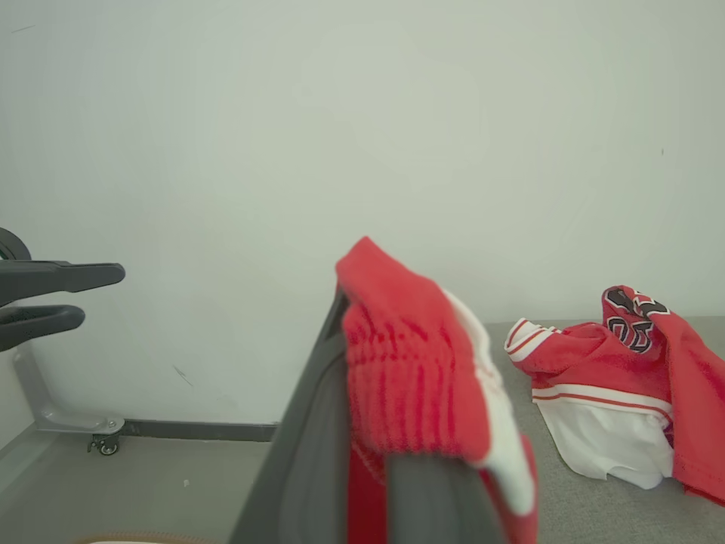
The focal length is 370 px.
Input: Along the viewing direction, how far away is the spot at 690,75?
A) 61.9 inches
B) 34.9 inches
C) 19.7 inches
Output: C)
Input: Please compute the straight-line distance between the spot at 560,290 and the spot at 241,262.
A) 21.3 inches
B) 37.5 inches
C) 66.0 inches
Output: A)
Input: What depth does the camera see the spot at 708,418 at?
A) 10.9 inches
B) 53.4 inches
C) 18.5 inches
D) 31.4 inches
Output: A)
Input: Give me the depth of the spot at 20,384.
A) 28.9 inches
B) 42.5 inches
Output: A)
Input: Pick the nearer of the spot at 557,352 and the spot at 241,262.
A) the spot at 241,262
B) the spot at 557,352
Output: B)
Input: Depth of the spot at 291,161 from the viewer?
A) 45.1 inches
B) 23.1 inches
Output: B)
